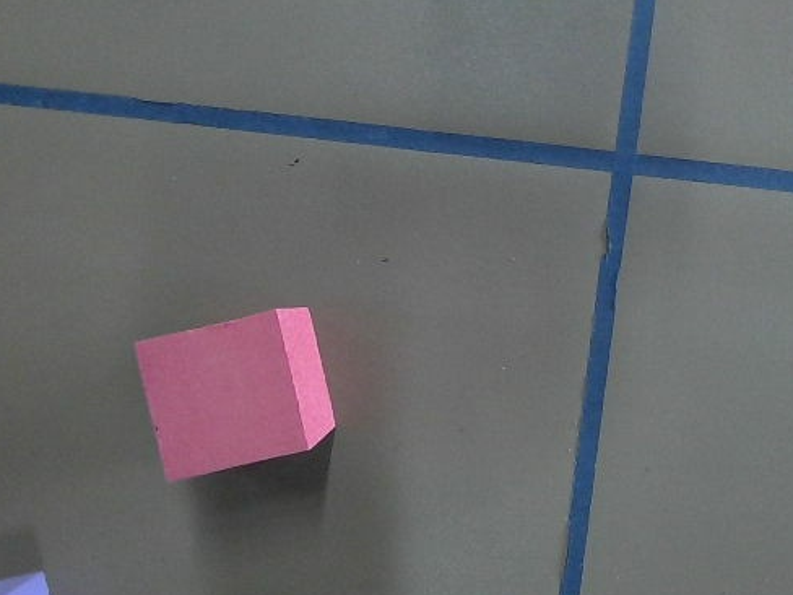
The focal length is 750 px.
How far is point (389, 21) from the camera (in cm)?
36.3
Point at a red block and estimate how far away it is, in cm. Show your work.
Location: (234, 394)
Opposite edges: (221, 325), (253, 462)
Span in the image = sqrt((253 - 221)^2 + (462 - 325)^2) = 141 px
Actual span: about 5.8 cm
Distance from the camera = focal length * actual span / span in the image = 750 * 5.8 / 141 = 30.9 cm
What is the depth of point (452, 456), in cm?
36.8
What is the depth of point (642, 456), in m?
0.367
